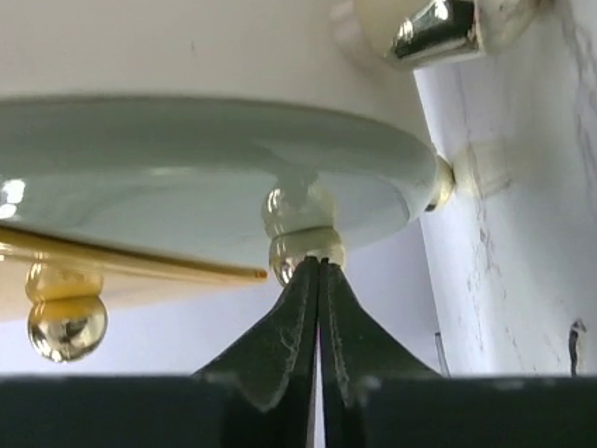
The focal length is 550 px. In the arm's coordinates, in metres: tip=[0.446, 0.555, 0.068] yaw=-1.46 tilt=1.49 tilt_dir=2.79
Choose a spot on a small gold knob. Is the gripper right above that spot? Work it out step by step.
Small gold knob: at (299, 254)
Going straight down, the gripper lands at: (319, 271)
Error right in the picture ≈ -0.008 m
Error up in the picture ≈ 0.004 m
Picture right, in the arm's axes = (cos(yaw), sin(yaw)) = (cos(-1.46), sin(-1.46)) = (0.111, -0.994)
Picture up, in the arm's axes = (-sin(yaw), cos(yaw)) = (0.994, 0.111)
Move = error right * picture right + error up * picture up = -0.008 * (0.111, -0.994) + 0.004 * (0.994, 0.111) = (0.003, 0.008) m
Goal = tip + move = (0.446, 0.555) + (0.003, 0.008) = (0.449, 0.563) m
Length of the move = sqrt(0.003^2 + 0.008^2) = 0.009 m
Lined up (within 0.02 m)? 0.009 < 0.02, so yes
